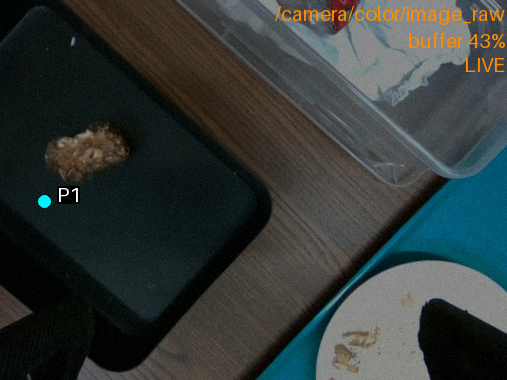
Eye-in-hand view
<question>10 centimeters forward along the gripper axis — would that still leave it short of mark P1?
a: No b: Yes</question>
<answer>b</answer>
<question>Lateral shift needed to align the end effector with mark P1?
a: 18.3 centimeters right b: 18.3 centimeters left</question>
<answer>b</answer>
